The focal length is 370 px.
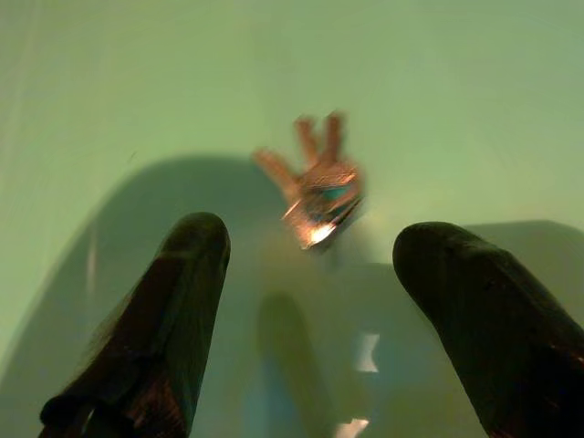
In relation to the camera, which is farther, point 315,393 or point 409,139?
point 409,139

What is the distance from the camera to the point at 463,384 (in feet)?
0.267

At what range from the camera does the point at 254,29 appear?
0.191 metres

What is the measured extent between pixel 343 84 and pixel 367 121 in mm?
24

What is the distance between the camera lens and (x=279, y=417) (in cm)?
10.8

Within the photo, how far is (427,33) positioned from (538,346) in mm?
134

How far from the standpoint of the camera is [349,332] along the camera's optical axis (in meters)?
0.111

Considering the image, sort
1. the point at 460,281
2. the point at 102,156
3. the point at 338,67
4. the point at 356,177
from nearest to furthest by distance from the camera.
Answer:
the point at 460,281, the point at 356,177, the point at 338,67, the point at 102,156

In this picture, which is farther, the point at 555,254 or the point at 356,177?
the point at 356,177

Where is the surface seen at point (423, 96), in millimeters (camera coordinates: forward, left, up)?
(138, -50, 45)

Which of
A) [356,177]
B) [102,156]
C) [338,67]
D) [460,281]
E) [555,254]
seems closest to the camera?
[460,281]

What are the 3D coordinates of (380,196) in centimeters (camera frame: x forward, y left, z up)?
(12.6, -3.0, 0.6)

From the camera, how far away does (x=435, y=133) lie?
130mm

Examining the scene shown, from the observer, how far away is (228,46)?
7.56 inches

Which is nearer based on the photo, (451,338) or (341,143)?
(451,338)

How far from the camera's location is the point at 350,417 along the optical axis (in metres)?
0.103

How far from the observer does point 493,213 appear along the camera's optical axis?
112 millimetres

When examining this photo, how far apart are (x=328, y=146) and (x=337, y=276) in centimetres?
5.0

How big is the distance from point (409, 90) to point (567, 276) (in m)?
0.083

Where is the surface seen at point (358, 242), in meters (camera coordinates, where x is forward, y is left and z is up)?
(0.122, -0.022, -0.009)

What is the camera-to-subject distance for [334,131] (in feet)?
0.467

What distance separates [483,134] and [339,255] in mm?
64
